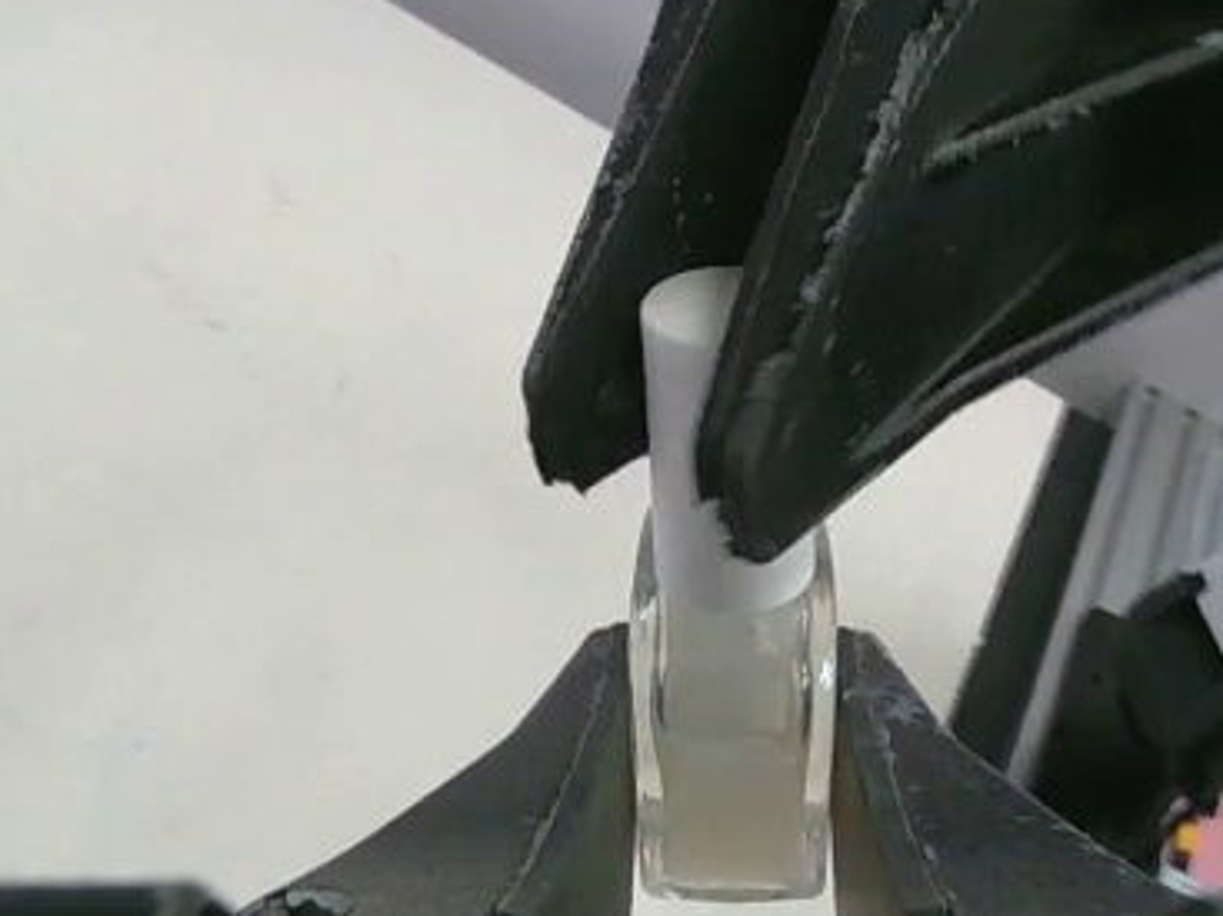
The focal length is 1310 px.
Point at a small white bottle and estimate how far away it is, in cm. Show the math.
Position in the image: (731, 637)
Edge pixels: (634, 584), (831, 584)
Size in pixels = 831 - 634 = 197 px
Actual size ≈ 2.0 cm
Distance from the camera = focal length × actual size / size in pixels = 1310 × 2.0 / 197 = 13.3 cm
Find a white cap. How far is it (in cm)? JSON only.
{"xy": [688, 311], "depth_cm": 11.6}
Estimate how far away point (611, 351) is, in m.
0.12
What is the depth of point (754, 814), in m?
0.14
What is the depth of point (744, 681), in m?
0.13
